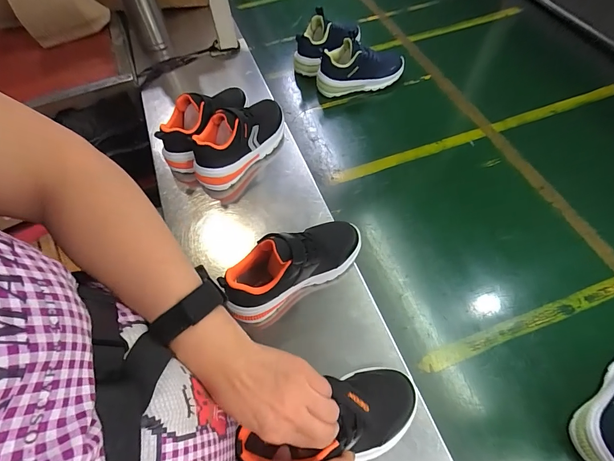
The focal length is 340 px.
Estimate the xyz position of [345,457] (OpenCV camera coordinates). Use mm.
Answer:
(39, 226, 340)

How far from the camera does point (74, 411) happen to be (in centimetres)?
17.8

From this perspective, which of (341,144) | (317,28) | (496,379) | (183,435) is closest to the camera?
(183,435)

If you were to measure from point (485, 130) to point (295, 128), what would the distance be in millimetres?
389

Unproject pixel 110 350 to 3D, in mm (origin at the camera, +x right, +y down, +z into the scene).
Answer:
(-142, 86, 246)

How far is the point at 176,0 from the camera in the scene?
0.864 meters

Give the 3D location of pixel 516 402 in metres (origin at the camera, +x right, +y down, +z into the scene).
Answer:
(0.270, 0.221, 0.441)

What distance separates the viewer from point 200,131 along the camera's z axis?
23.01 inches

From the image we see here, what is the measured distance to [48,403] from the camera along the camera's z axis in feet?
0.541

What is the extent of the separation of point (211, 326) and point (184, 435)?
79 millimetres

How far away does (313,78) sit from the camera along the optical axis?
2.659 ft

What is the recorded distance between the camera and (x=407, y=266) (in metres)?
0.593

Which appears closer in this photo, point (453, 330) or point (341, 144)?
point (453, 330)

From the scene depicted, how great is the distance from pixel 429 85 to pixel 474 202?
1.112ft

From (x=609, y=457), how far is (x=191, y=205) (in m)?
0.640

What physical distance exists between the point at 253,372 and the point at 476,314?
0.410 m

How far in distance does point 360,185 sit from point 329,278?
22.4 cm

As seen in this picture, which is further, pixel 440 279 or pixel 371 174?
pixel 371 174

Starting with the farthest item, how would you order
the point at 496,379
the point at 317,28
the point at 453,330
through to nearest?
the point at 317,28, the point at 453,330, the point at 496,379

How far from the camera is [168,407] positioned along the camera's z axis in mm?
243

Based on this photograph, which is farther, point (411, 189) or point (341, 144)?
point (341, 144)

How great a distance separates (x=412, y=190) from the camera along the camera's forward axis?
24.87 inches

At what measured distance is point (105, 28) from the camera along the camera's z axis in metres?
0.797
